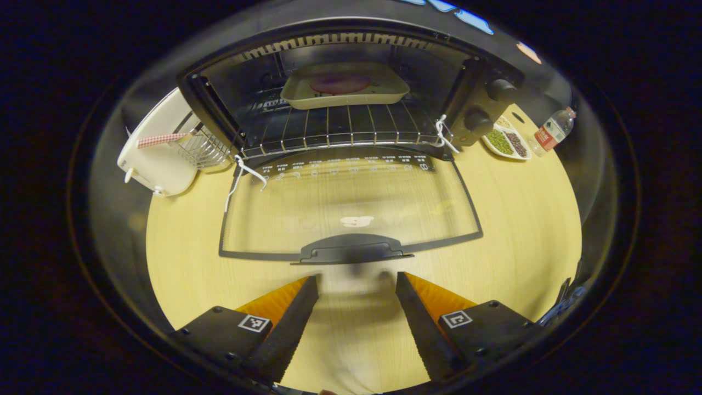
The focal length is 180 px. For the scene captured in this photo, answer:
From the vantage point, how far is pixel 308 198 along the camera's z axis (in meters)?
0.196

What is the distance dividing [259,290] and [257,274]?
2.2 centimetres

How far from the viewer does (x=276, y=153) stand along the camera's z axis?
174 mm

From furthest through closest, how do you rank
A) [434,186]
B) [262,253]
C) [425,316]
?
[434,186] → [262,253] → [425,316]

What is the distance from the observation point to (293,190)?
0.200 metres

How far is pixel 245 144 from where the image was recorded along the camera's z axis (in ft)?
0.569

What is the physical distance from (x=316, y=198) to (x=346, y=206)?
0.036 meters

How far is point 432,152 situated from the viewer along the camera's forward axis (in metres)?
0.202

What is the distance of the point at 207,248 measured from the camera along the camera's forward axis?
0.172 m

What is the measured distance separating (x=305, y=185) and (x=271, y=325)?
0.170m

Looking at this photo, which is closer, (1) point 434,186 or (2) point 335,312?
(2) point 335,312

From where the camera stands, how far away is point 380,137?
16.8 centimetres

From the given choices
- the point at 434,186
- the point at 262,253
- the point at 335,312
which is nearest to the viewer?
the point at 335,312

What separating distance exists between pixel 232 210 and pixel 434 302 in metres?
0.244

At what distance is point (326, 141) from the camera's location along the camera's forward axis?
17.0cm

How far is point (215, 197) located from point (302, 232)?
0.156 meters

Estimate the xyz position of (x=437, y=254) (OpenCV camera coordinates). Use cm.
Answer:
(9.3, 6.5, 16.5)

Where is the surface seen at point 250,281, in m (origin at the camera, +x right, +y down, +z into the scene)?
(-0.114, 0.104, 0.158)

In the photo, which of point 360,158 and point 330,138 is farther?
point 360,158

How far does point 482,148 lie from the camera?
0.219 meters

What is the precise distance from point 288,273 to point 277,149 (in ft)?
0.496

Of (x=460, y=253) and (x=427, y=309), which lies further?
(x=460, y=253)

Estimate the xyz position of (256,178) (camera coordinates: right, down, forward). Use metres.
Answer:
(-0.126, -0.035, 0.210)
